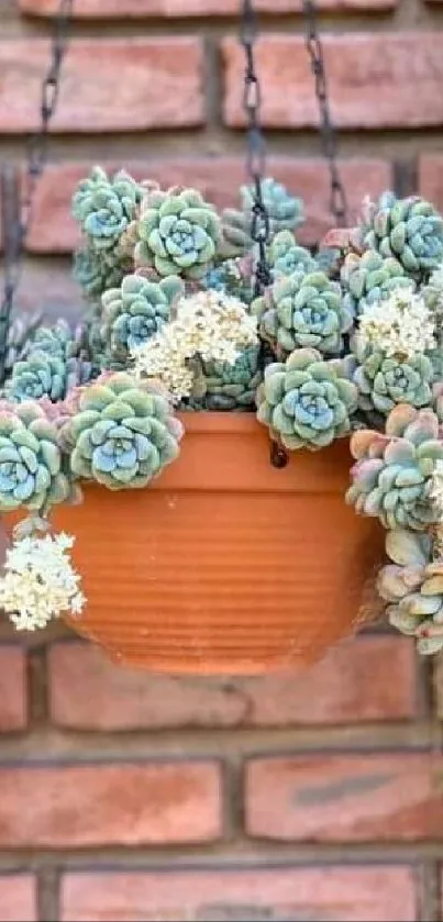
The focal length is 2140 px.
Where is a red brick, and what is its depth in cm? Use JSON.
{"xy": [234, 696], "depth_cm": 141.4}
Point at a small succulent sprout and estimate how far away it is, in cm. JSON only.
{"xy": [122, 432], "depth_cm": 101.0}
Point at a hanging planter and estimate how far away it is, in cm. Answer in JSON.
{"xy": [224, 557], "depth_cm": 105.9}
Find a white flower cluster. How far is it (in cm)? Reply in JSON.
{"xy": [196, 339], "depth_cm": 105.3}
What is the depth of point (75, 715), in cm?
140.6
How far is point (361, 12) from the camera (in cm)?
140.5
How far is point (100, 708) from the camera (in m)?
1.41
